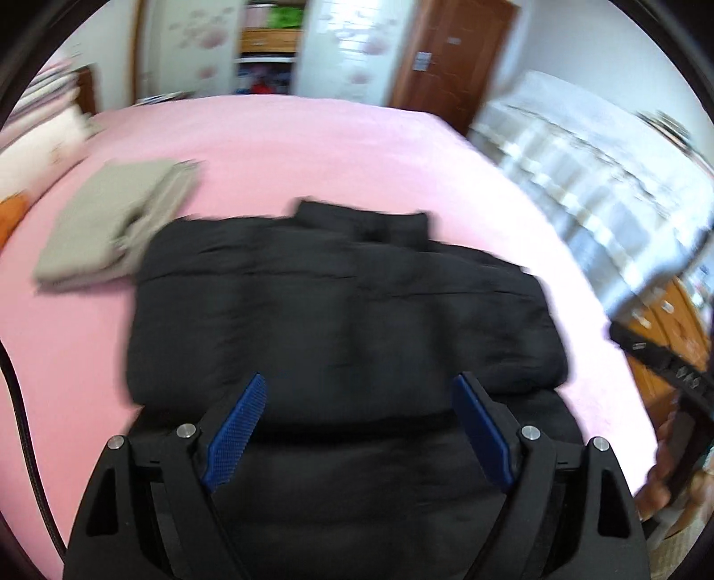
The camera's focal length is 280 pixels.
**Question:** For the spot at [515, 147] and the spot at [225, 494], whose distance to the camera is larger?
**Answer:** The spot at [515, 147]

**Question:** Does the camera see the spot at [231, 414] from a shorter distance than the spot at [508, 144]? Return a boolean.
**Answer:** True

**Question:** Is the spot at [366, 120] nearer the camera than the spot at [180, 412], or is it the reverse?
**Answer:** The spot at [180, 412]

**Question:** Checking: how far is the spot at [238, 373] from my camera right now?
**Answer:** 17.2 cm

